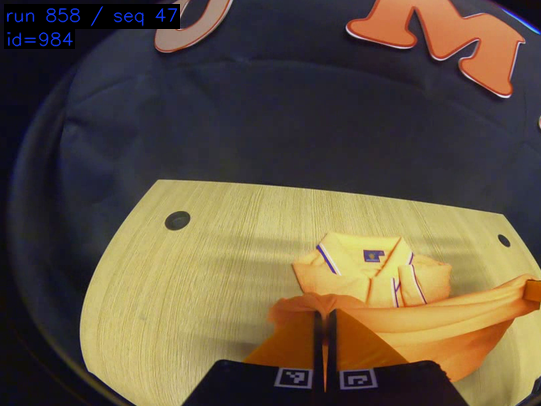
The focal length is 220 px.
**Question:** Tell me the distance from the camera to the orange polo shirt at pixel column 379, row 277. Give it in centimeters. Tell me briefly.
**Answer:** 28.9 centimeters, roughly.

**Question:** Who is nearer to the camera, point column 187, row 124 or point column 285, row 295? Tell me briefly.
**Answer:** Point column 285, row 295, I think.

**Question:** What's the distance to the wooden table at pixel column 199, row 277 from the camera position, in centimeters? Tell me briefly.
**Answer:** 31.5 centimeters or so.

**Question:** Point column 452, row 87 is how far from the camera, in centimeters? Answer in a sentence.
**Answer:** The camera is 21.6 centimeters from point column 452, row 87.

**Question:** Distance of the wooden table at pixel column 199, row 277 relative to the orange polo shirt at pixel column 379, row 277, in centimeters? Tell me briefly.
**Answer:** 29.4 centimeters

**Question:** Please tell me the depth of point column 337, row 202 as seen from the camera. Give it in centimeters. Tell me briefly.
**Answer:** 48.0 centimeters.

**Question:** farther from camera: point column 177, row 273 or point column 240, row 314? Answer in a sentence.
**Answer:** Point column 177, row 273 is farther.

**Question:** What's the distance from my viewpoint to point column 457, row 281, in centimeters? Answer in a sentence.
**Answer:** Its depth is about 25.6 centimeters.

